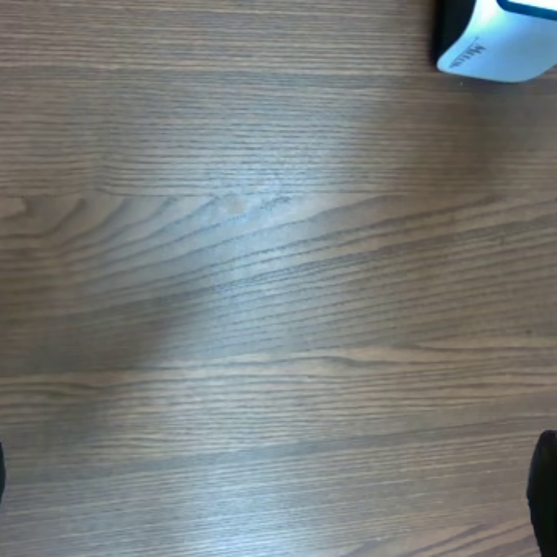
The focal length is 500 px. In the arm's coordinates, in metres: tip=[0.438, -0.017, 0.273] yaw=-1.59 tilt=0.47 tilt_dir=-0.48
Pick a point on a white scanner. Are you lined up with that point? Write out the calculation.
White scanner: at (511, 33)
Going straight down, the gripper lands at: (176, 310)
Offset right in the image ≈ 0.224 m
Offset up in the image ≈ 0.195 m
Image right, in the arm's axes = (cos(yaw), sin(yaw)) = (cos(-1.59), sin(-1.59)) = (-0.019, -1.000)
Image up, in the arm's axes = (-sin(yaw), cos(yaw)) = (1.000, -0.019)
Move = offset right · image right + offset up · image up = 0.224 · (-0.019, -1.000) + 0.195 · (1.000, -0.019) = (0.191, -0.228) m
Target = tip + move = (0.438, -0.017) + (0.191, -0.228) = (0.629, -0.245) m
Distance to move = √(0.191² + (-0.228)²) = 0.297 m
Lined up (within 0.02 m)? 0.297 ≥ 0.02, so no
